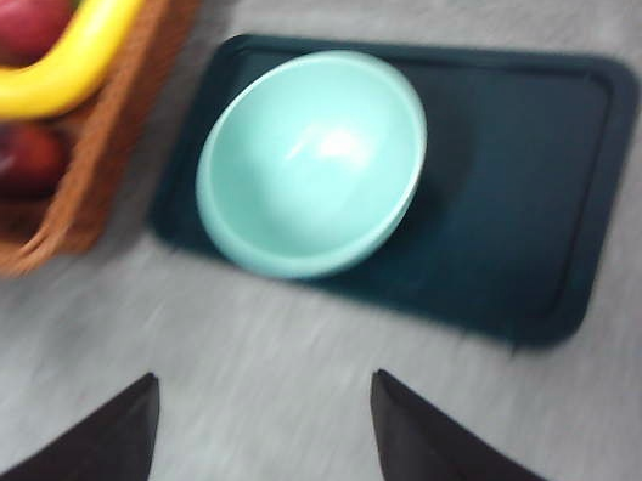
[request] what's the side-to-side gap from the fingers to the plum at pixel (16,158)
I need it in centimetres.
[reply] left by 16.6
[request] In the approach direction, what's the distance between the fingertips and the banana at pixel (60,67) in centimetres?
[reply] 31.1
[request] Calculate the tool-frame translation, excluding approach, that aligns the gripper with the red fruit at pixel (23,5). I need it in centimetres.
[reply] left by 17.3 / up by 9.9
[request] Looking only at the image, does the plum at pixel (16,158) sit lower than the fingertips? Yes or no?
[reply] no
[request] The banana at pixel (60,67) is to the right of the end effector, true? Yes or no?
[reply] no
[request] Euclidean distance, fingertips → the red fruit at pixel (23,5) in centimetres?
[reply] 38.9
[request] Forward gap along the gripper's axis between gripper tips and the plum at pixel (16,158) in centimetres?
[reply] 26.6
